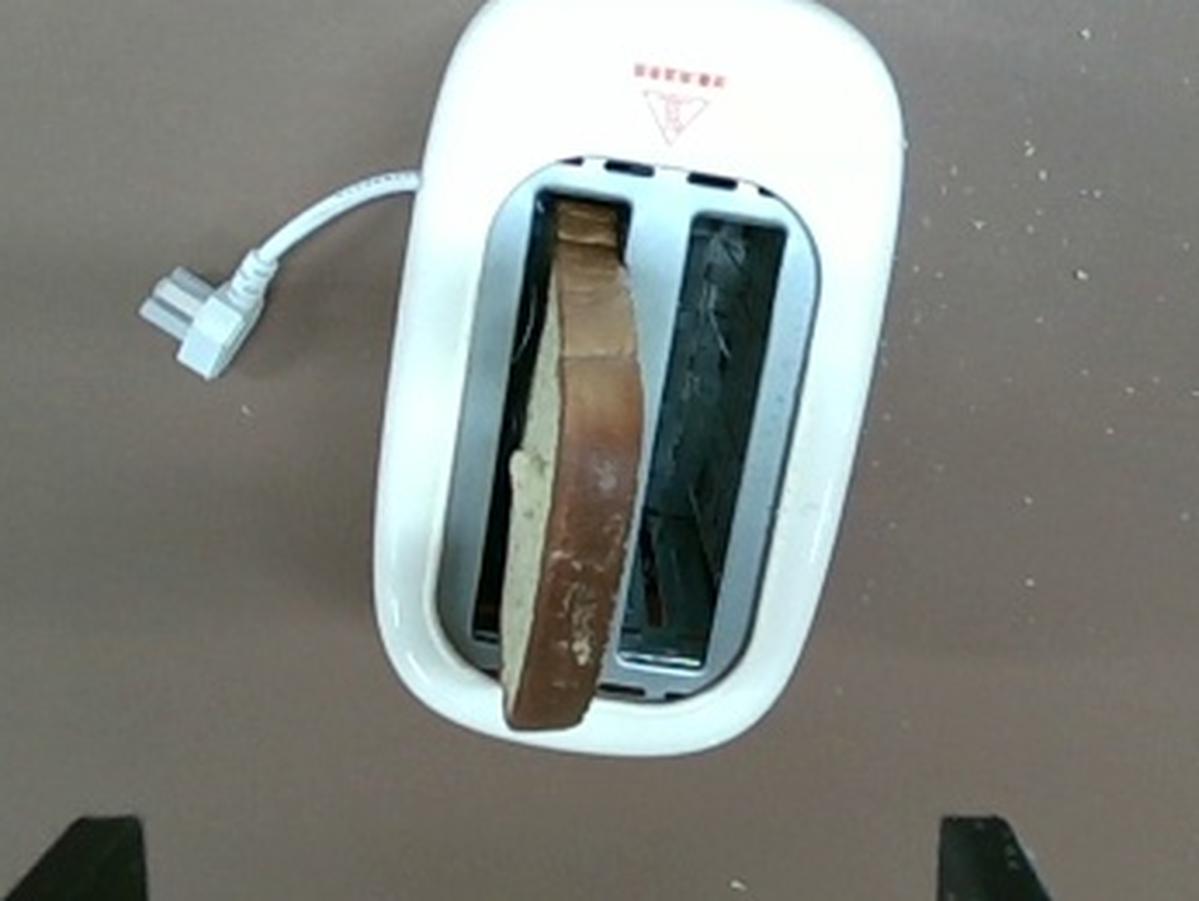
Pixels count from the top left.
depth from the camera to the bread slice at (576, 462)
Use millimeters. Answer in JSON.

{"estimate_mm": 288}

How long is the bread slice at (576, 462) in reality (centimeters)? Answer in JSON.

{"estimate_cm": 13.8}

